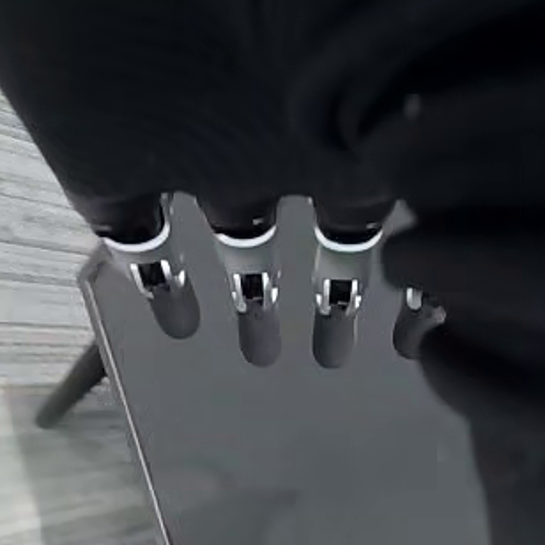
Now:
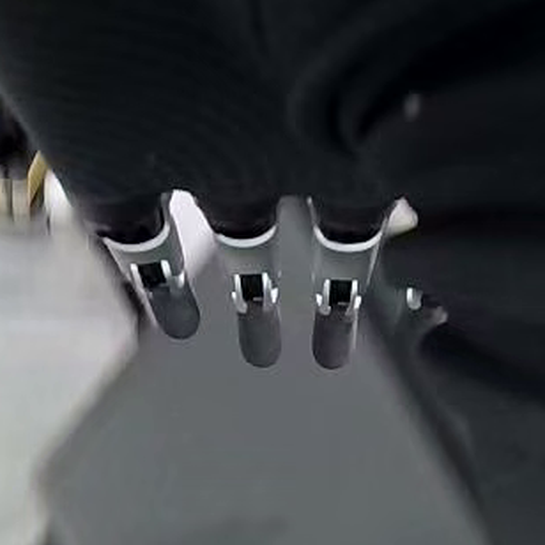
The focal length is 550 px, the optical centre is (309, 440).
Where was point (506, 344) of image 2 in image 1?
on the gripper
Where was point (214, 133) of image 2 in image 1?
on the gripper
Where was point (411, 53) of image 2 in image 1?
on the gripper
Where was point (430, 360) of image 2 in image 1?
on the gripper
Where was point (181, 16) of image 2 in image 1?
on the gripper
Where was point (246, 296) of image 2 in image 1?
on the gripper
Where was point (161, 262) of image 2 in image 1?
on the gripper
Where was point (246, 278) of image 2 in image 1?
on the gripper
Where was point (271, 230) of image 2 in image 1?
on the gripper
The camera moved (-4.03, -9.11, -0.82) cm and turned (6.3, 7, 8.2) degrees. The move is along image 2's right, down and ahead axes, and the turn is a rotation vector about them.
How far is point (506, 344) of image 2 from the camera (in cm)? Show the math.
Match in image 1: it moves with the camera, so can't triangulate
Depth by eye ≈ 6.4 cm
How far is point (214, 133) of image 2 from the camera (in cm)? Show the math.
Match in image 1: it moves with the camera, so can't triangulate
Depth by eye ≈ 6.2 cm
